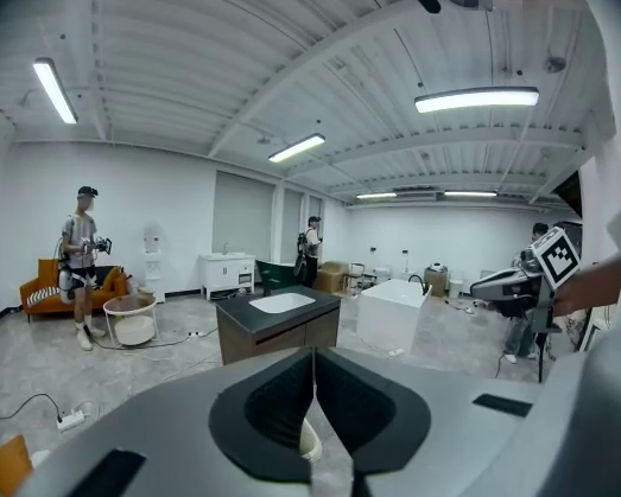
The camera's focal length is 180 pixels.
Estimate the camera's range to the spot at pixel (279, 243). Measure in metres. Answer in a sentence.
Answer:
It's roughly 4.63m from the lens.
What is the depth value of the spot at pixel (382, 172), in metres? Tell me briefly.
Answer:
4.01m.
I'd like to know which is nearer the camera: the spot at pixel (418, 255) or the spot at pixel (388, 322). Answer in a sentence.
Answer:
The spot at pixel (388, 322) is nearer.
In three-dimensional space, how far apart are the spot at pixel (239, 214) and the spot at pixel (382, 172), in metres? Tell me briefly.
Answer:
Around 3.52m.
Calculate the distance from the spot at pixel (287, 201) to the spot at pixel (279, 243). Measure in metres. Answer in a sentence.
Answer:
It comes to 1.25m.
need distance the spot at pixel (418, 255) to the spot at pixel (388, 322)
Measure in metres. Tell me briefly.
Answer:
3.95m or so.
